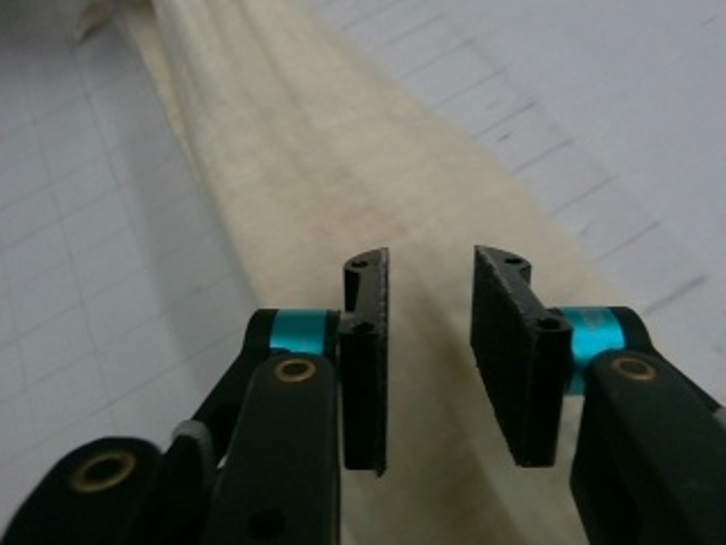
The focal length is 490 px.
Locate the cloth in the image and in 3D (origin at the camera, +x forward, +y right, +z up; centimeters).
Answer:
[298, 146], at (18.0, -2.3, 4.6)

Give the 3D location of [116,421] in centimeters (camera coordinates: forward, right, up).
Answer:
(14.8, -7.3, -4.4)

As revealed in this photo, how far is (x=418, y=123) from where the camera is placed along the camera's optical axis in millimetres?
175

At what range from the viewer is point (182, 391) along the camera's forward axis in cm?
14.8

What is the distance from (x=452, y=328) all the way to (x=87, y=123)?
17.3cm

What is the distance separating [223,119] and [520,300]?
0.506ft

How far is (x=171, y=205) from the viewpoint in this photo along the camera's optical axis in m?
0.180

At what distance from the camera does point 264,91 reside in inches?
7.71

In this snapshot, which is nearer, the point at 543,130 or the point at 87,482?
the point at 87,482

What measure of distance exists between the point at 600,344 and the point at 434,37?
0.159 m

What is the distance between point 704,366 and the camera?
12.4cm

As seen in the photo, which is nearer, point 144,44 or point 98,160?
point 98,160

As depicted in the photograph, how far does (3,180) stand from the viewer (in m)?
0.202

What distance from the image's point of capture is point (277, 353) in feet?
0.250

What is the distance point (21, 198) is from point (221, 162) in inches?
3.24

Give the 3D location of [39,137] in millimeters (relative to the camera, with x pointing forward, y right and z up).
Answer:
(209, -135, 56)

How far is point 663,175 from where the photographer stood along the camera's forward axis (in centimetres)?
14.8

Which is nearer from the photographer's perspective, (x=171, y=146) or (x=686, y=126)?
(x=686, y=126)
